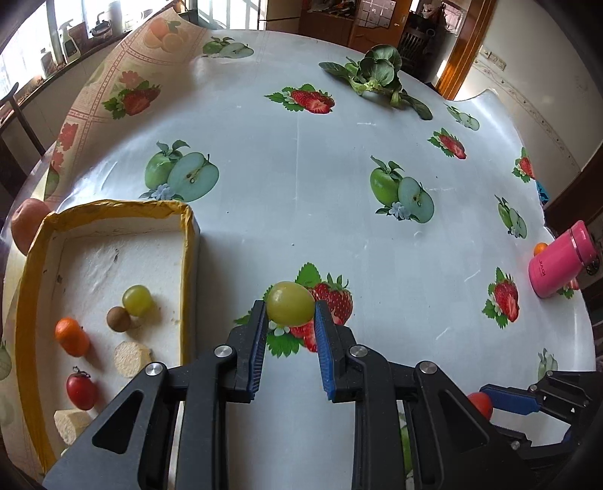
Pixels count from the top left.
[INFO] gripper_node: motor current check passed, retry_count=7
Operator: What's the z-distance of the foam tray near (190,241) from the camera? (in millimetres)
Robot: 162
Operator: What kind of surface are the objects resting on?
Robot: They are on a table covered with a shiny, pale tablecloth printed with fruit.
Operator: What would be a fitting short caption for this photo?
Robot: Robot gripper holding a green grape
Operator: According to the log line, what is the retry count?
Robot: The retry count is 7.
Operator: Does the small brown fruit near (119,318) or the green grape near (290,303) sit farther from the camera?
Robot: small brown fruit
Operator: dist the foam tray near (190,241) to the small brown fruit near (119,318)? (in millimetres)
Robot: 88
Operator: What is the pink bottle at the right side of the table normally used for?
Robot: Holding a drink
